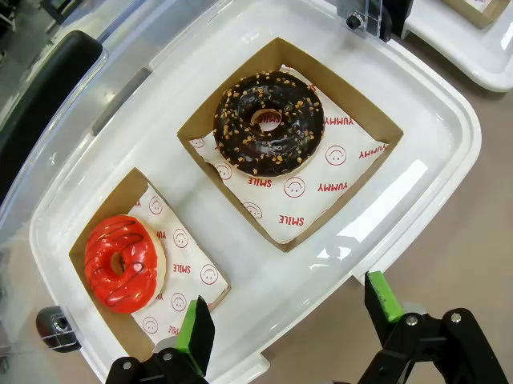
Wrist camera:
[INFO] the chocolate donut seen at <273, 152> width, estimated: 89 mm
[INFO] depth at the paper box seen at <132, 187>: 266 mm
